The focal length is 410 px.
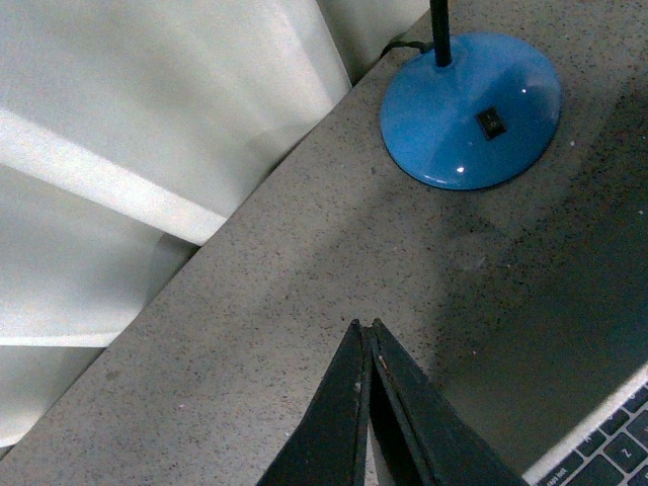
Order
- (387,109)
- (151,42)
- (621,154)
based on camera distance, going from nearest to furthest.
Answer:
(151,42) < (621,154) < (387,109)

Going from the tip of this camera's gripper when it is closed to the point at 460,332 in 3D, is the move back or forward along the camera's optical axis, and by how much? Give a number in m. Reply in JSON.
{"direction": "forward", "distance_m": 0.193}

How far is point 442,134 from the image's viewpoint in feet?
1.04

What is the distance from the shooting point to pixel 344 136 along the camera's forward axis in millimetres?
372

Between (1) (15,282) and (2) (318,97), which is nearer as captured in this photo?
(1) (15,282)

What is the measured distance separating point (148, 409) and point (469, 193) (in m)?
0.34

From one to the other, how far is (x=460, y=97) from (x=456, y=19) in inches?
4.20

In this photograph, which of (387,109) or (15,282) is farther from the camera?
(387,109)

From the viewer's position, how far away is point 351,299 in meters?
0.33

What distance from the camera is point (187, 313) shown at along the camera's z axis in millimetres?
377

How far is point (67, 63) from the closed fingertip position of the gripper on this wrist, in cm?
22.1

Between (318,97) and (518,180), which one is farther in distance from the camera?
(318,97)

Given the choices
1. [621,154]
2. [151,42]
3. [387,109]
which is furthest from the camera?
[387,109]

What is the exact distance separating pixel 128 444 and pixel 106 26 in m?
0.34

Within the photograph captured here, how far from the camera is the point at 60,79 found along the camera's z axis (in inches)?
8.32

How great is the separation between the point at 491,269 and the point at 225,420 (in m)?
0.25

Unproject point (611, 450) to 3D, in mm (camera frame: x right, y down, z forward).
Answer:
(173, 121, 241)

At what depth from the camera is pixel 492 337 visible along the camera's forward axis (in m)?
0.28

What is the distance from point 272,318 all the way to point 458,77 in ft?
0.81

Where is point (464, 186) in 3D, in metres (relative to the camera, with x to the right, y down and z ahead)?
(0.110, -0.049, 0.316)

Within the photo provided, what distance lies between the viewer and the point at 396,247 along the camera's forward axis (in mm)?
328

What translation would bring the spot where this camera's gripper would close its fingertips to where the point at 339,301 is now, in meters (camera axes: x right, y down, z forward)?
(0.004, 0.021, 0.229)

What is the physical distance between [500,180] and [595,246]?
0.261 ft

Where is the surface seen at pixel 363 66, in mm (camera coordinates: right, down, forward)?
(41, -184, 406)

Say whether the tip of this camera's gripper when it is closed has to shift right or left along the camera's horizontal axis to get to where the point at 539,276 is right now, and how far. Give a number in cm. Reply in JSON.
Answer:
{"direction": "right", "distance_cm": 14.5}

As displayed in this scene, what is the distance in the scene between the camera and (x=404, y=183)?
1.116 ft

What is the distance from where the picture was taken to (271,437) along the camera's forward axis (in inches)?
12.57
